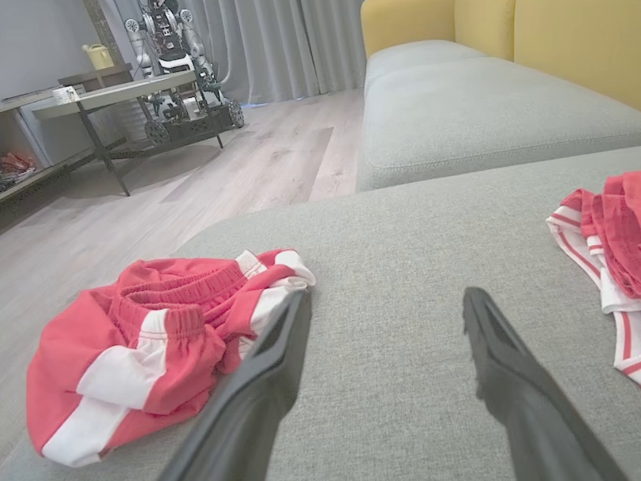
Measured from the camera, is the spot at pixel x=639, y=109 farther than the spot at pixel x=156, y=16? (Y/N)
=> N
If I'm looking through this camera, how far away is the spot at pixel x=132, y=166, in feet? Use a full sentence.
=> The range from the camera to the spot at pixel x=132, y=166 is 8.4ft.
Estimate the camera's range to the spot at pixel x=489, y=40. In feet, please. Use a full sentence.
=> The estimated depth of the spot at pixel x=489, y=40 from the camera is 5.6ft.
I want to know how far the spot at pixel x=515, y=77 is from the camera. In feet, please. Use a full sentence.
=> The photo places the spot at pixel x=515, y=77 at a depth of 3.1ft.
